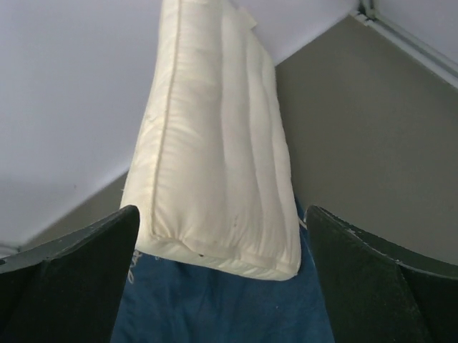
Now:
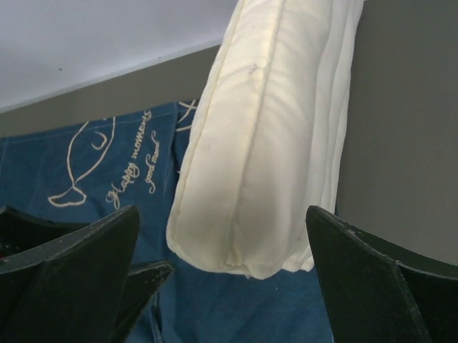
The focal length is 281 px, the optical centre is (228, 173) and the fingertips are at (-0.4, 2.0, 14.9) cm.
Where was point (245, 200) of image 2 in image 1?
[160, 191]
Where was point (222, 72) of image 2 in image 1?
[141, 128]
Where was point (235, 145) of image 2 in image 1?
[149, 162]
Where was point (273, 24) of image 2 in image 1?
[166, 91]
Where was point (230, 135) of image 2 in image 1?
[146, 158]
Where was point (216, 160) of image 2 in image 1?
[140, 175]
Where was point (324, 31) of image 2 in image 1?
[210, 85]
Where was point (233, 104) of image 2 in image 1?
[148, 140]
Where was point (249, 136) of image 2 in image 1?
[156, 155]
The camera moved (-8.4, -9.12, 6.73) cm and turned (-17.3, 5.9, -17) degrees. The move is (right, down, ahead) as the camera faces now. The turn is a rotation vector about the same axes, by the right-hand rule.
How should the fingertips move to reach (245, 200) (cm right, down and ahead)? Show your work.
In image 1: (160, 191)
Lens distortion: small
Corrected for the turn = (160, 191) rotated by (17.3, -5.9, 17) degrees = (136, 78)
Shift in y = 78 - 200 = -122 px
Pixels from centre = 78 - 173 = -95 px
Depth = (focal length * move down - pixels from centre * move ahead) / shift = (281 * (-9.12) - (-95) * 6.73) / (-122) = (-2562.72 - (-639.35)) / (-122) = -1923.37 / (-122) = 15.8 cm
Right of the camera = (x - centre x) * depth / focal length = (245 - 228) * 15.8 / 281 = 1.0 cm
Down from the camera = (y - centre y) * depth / focal length = (200 - 173) * 15.8 / 281 = 1.5 cm
Offset = (right, down, depth) - fingertips = (1.0, 1.5, 15.8) - (-0.4, 2.0, 14.9) = (1.4, -0.5, 0.9) cm
If I closed now, would that point be between the fingertips? maybe
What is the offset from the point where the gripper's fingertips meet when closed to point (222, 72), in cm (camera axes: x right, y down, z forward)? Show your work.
In image 1: (141, 128)
Lens distortion: small
Corrected for the turn = (141, 128) rotated by (17.3, -5.9, 17) degrees = (130, -3)
Shift in x = 130 - 222 = -92 px
Pixels from centre = 130 - 228 = -98 px
Depth = (focal length * move right - pixels from centre * move ahead) / shift = (281 * (-8.4) - (-98) * 6.73) / (-92) = (-2360.4 - (-659.54)) / (-92) = -1700.86 / (-92) = 18.5 cm
Right of the camera = (x - centre x) * depth / focal length = (222 - 228) * 18.5 / 281 = -0.4 cm
Down from the camera = (y - centre y) * depth / focal length = (72 - 173) * 18.5 / 281 = -6.6 cm
Offset = (right, down, depth) - fingertips = (-0.4, -6.6, 18.5) - (-0.4, 2.0, 14.9) = (0.0, -8.6, 3.6) cm
If I closed now, would that point be between the fingertips? no
